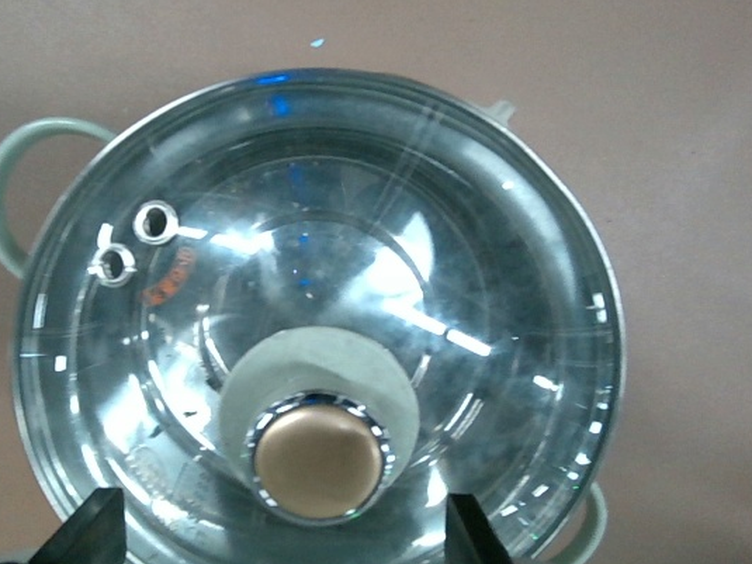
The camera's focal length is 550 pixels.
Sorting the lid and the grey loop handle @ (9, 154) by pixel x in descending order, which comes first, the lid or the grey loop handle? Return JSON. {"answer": "the lid"}
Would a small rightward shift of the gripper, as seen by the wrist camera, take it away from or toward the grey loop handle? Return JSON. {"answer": "away from"}
